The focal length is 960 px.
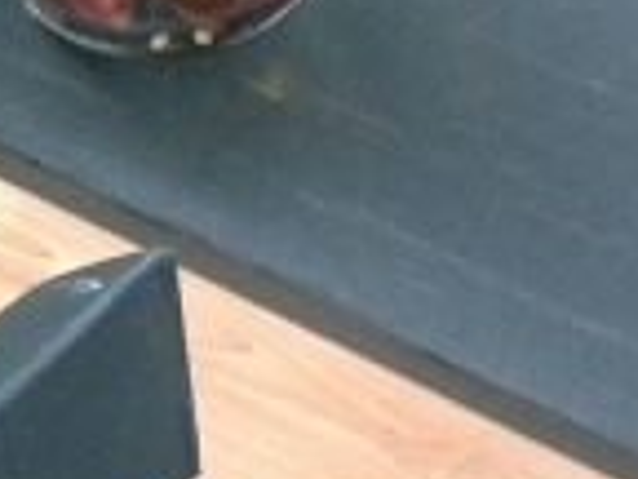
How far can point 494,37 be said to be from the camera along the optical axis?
0.656 feet

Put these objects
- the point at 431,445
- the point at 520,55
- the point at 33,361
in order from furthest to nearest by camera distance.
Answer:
the point at 431,445
the point at 520,55
the point at 33,361

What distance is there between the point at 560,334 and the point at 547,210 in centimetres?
2.6

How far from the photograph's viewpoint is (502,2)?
206 millimetres

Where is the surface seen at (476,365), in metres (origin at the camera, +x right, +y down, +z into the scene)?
(0.026, 0.021, 0.158)

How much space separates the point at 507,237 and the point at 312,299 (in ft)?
0.118

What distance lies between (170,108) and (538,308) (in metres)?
0.081

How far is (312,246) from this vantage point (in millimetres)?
174

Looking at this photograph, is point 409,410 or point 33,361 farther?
point 409,410

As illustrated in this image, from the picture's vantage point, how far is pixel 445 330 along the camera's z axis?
16.2cm

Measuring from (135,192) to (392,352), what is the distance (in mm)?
55

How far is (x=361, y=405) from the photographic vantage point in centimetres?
38.2

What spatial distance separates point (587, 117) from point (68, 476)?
0.446 feet

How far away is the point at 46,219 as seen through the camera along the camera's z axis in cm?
44.1

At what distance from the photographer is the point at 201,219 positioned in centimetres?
17.9

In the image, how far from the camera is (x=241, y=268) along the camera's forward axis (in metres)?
0.176

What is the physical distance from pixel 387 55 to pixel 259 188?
0.041 m

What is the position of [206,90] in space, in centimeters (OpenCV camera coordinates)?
(-2.1, -2.9, 19.6)

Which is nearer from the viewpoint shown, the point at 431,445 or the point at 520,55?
the point at 520,55

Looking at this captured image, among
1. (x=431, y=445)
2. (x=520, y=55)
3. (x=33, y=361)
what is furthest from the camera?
(x=431, y=445)

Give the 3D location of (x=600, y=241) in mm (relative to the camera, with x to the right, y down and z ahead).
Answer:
(51, 0, 169)

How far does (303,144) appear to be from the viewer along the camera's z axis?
0.613ft
